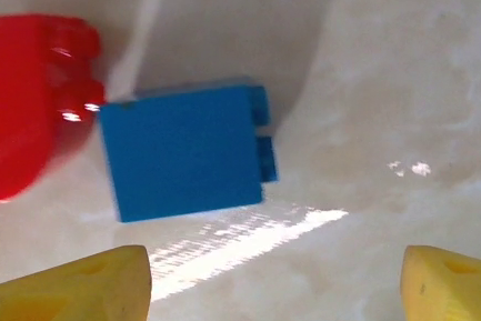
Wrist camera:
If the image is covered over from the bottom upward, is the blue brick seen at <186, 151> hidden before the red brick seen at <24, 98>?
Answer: yes
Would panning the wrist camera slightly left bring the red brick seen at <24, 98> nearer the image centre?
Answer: yes
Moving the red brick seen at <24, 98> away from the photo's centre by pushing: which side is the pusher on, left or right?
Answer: right
